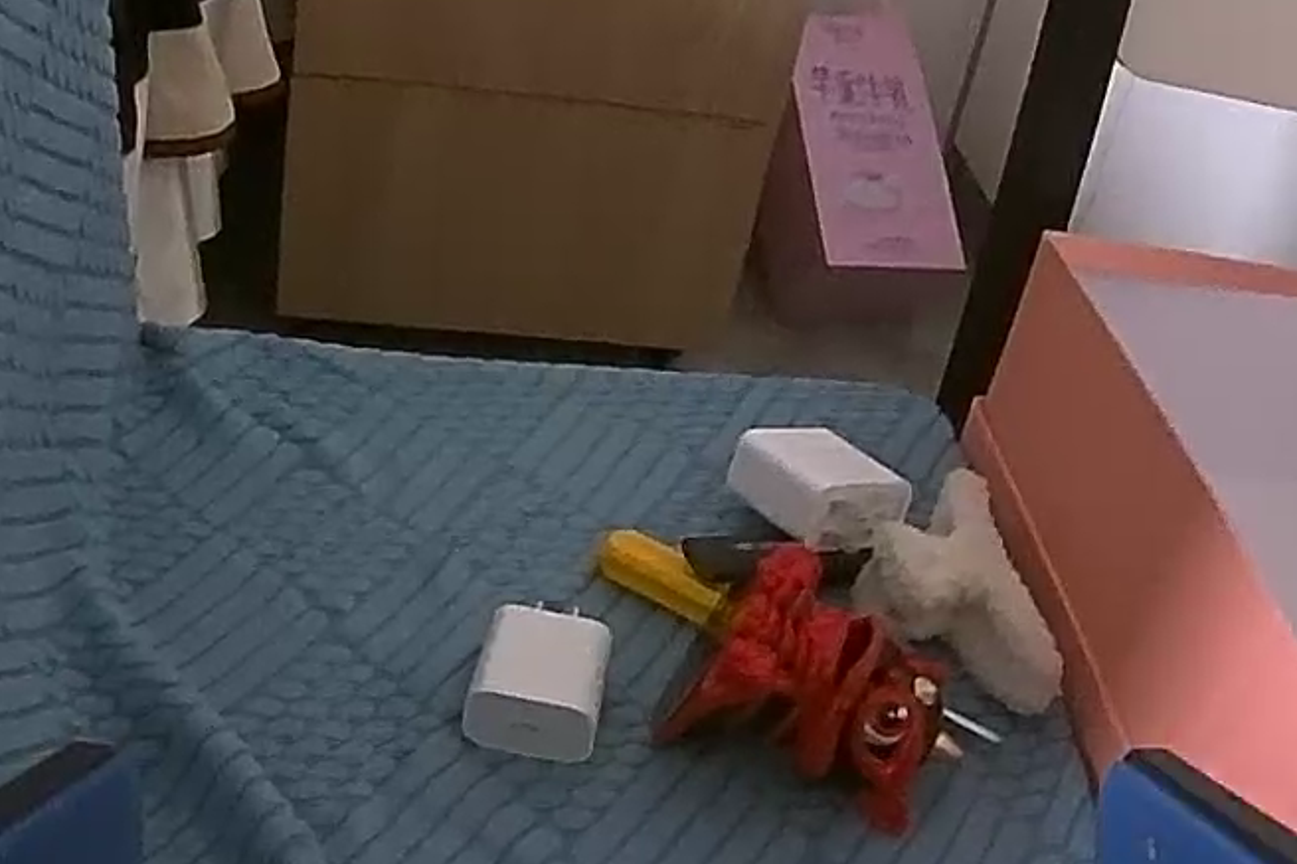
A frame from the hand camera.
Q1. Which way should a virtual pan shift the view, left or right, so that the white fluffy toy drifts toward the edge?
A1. left

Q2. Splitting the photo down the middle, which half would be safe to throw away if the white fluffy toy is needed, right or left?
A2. left

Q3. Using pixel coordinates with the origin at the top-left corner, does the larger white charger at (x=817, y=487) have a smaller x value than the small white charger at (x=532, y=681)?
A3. no

